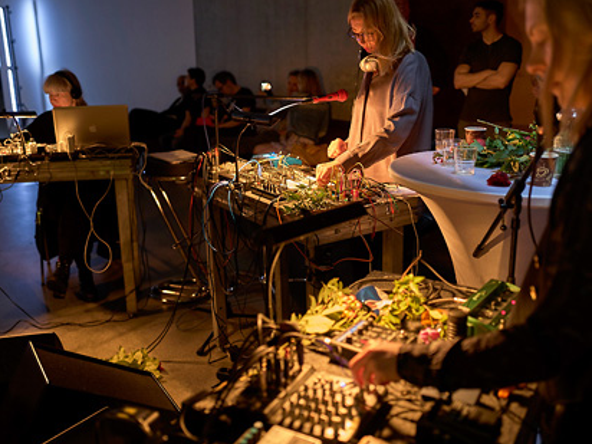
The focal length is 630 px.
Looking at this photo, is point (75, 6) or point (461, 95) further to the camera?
point (75, 6)

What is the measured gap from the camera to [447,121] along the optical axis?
6023 millimetres

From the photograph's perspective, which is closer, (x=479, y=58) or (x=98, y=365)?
(x=98, y=365)

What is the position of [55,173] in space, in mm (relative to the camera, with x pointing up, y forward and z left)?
(265, 3448, 1304)

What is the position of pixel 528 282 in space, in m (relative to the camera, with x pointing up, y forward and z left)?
(-0.11, 1.13, -0.43)

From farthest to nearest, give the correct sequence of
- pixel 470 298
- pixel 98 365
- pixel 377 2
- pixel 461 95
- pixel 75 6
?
pixel 75 6, pixel 461 95, pixel 377 2, pixel 98 365, pixel 470 298

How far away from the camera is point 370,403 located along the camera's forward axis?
1.20m

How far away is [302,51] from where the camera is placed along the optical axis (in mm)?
6830

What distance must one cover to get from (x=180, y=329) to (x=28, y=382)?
1.38 m

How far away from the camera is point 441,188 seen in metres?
2.25

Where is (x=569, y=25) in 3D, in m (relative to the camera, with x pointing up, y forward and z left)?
(0.29, 0.90, -0.40)

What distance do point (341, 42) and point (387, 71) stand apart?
3.60 m

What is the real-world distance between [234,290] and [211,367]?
2.42 feet

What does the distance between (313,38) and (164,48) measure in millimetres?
2814

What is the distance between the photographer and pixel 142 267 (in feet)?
14.4

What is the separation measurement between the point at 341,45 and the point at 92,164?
361cm

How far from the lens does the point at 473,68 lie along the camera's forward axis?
15.0 feet

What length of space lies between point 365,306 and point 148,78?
8066mm

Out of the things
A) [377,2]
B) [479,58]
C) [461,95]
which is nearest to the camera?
[377,2]

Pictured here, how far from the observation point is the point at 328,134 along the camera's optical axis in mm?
6196

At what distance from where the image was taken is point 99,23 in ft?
31.7

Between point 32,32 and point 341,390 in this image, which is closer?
point 341,390

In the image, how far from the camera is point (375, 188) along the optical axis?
2809 millimetres
